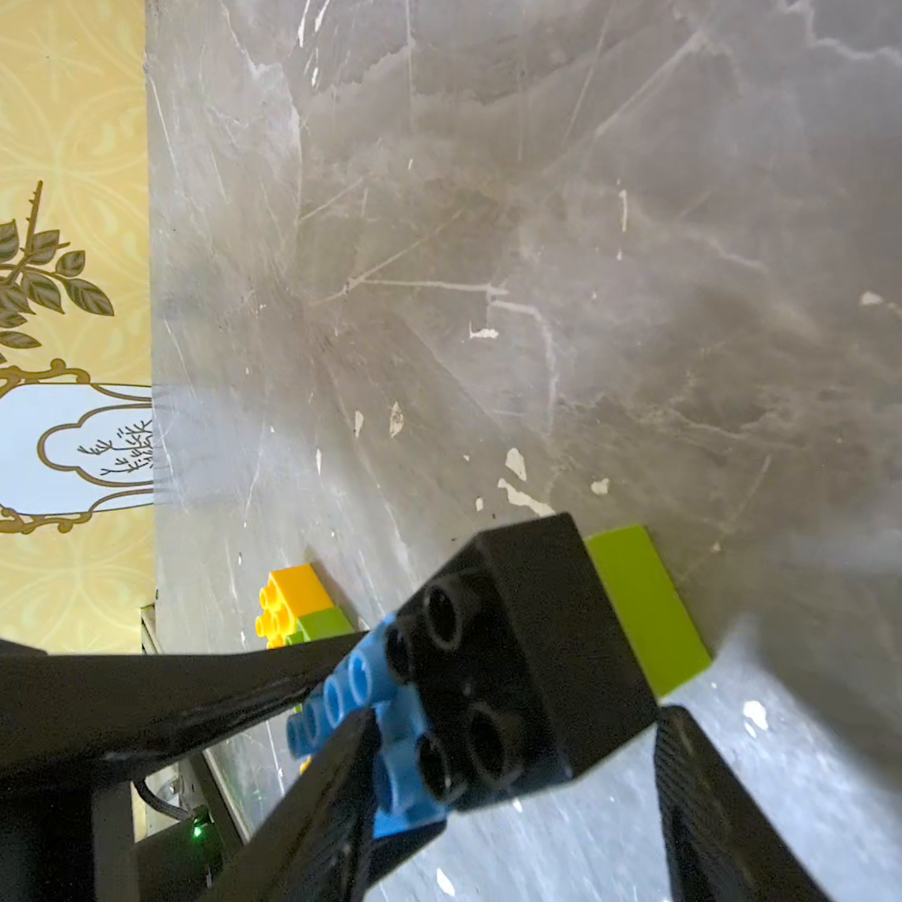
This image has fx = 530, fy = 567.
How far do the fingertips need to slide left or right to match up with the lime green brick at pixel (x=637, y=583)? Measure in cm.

Looks like 2.6 centimeters to the right.

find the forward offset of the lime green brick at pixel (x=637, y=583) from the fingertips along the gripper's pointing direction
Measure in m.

That'd be 0.024 meters.

